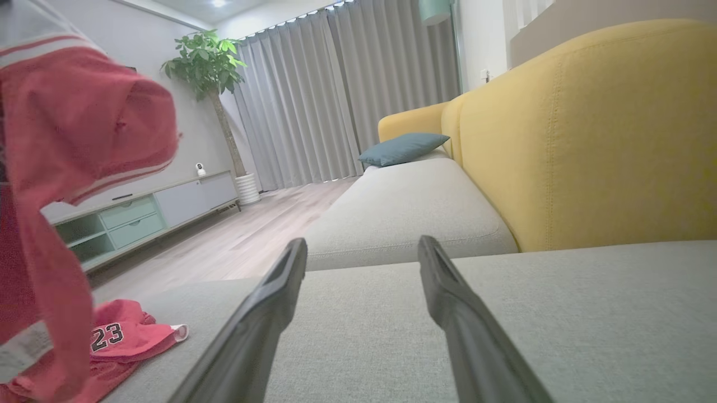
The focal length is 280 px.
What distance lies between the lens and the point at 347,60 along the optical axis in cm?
349.8

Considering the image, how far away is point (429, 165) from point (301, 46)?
316.1 cm

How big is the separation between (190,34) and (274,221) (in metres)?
2.735

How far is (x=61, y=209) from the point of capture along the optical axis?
180.8cm

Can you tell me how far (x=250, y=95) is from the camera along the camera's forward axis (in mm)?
3891

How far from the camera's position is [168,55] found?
291.1 centimetres

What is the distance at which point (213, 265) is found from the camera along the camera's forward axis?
174.1 centimetres

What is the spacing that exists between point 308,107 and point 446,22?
196.2 cm

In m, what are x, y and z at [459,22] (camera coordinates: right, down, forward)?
(1.039, -2.076, 2.794)

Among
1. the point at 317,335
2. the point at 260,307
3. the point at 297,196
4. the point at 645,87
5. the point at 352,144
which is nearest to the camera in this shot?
the point at 260,307

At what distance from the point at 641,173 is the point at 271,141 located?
13.717ft

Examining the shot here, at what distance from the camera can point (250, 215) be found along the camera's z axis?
9.596ft

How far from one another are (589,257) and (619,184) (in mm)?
172

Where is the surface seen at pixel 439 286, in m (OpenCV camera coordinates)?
(0.024, 0.019, 0.084)

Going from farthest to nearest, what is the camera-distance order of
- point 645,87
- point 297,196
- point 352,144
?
point 352,144 → point 297,196 → point 645,87

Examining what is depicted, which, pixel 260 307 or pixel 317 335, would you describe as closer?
pixel 260 307

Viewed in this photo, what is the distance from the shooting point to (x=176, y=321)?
0.429 m

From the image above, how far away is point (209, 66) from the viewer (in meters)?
3.013

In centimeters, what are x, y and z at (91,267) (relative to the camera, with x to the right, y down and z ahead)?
(-177.3, 29.4, 177.0)

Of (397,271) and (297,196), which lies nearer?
(397,271)

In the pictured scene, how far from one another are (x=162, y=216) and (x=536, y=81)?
267.7 cm

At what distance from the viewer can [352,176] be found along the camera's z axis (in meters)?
3.946

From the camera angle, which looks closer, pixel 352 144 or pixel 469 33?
pixel 469 33
